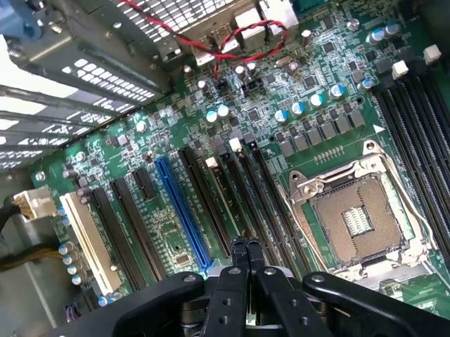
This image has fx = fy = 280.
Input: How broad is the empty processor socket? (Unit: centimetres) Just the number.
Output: 4.8
